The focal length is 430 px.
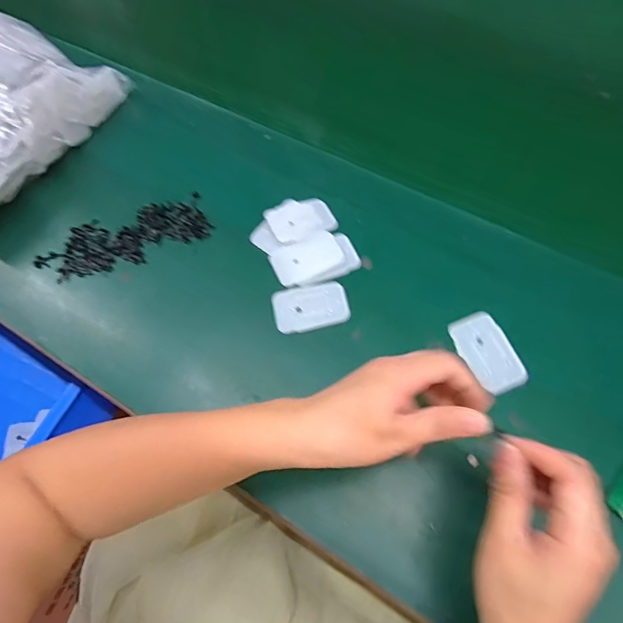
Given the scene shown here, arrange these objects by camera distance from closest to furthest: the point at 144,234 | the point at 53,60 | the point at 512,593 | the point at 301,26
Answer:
1. the point at 512,593
2. the point at 144,234
3. the point at 53,60
4. the point at 301,26

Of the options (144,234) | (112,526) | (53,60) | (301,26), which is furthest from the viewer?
(301,26)

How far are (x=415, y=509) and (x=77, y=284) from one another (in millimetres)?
383

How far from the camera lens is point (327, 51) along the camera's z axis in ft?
4.803

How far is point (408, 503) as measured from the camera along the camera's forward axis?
13.49 inches

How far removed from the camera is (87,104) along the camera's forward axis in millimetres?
507

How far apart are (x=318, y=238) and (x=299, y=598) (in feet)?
1.087

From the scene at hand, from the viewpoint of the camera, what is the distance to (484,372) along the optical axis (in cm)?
37.4

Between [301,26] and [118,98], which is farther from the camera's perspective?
[301,26]

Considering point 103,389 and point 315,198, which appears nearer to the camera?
point 103,389

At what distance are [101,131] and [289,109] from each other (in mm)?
1161

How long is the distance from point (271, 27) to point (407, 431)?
1.604 metres

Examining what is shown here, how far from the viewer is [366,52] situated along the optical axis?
1476 mm

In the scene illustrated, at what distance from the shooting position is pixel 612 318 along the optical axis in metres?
0.410

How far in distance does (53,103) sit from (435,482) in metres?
0.548

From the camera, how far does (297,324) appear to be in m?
0.402

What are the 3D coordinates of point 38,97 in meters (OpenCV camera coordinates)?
(-0.297, -0.233, 0.466)

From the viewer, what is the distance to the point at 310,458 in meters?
0.253

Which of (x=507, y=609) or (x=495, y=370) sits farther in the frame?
(x=495, y=370)

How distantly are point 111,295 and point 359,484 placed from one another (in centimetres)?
29.9

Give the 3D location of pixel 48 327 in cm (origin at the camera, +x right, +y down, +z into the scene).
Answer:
(-26.1, 1.6, 42.4)

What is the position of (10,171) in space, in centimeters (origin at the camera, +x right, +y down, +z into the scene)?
(-31.5, -14.7, 44.8)

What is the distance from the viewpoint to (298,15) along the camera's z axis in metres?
1.415
